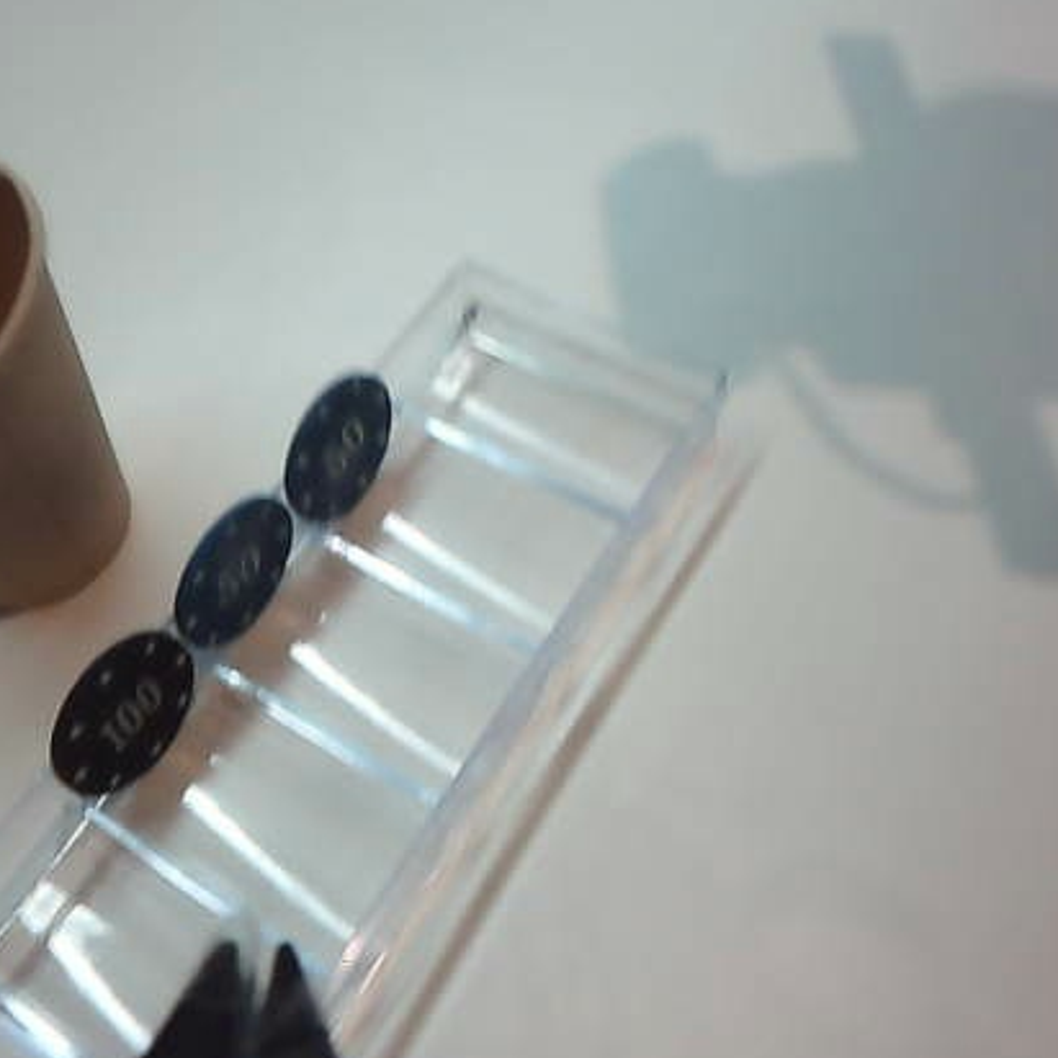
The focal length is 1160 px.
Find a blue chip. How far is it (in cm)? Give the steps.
Location: (338, 444)
Endpoints: (309, 519), (367, 376)
Apparent size = √((367 - 309)² + (519 - 376)²) = 154 px
True size ≈ 3.6 cm
Distance from the camera = focal length · true size / apparent size = 1160 · 3.6 / 154 = 27.1 cm
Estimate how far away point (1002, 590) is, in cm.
26.2
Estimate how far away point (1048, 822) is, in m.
0.236
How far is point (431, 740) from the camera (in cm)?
25.9
